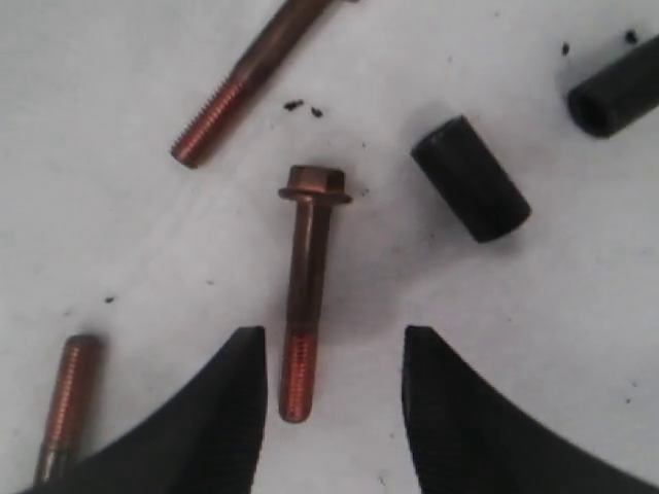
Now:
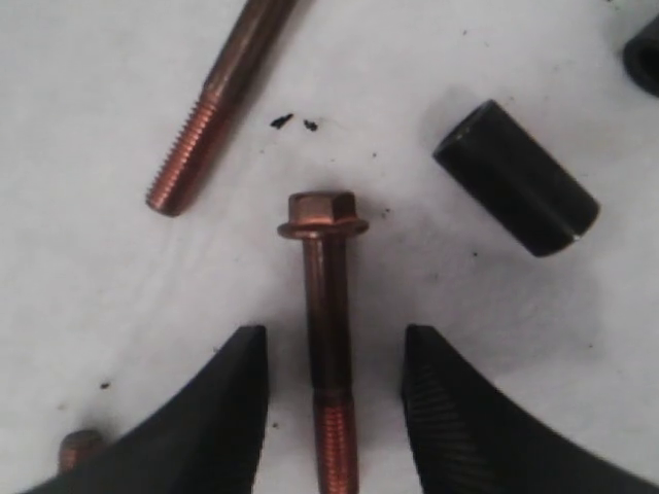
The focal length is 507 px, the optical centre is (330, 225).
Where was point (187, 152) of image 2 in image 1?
[212, 118]
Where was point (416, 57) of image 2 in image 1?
[408, 71]
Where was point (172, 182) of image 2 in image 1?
[196, 140]
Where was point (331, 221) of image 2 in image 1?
[323, 190]
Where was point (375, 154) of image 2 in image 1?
[364, 144]
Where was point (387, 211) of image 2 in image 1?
[367, 191]
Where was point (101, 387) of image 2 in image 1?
[105, 301]
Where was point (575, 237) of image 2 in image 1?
[510, 231]
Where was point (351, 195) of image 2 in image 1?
[342, 172]
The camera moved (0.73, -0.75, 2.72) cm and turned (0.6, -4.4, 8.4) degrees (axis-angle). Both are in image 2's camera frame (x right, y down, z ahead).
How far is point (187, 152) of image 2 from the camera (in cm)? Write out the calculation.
Match in image 1: (212, 118)
Lens distortion: small
Without the rotation = (212, 118) rotated by (-0.6, 4.4, -8.4) degrees = (239, 140)
Parallax in x = 239 - 187 = 52 px
Pixels from centre = 239 - 330 = -91 px
Depth = (focal length * move right - pixels from centre * move ahead) / parallax = (507 * 0.73 - (-91) * 2.72) / 52 = (370.11 - (-247.52)) / 52 = 617.63 / 52 = 11.9 cm
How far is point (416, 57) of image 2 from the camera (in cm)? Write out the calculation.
Match in image 1: (408, 71)
Lens distortion: small
Without the rotation = (408, 71) rotated by (-0.6, 4.4, -8.4) degrees = (425, 62)
Parallax in x = 425 - 416 = 9 px, too small to triangulate
Estimated depth ~ 12.2 cm
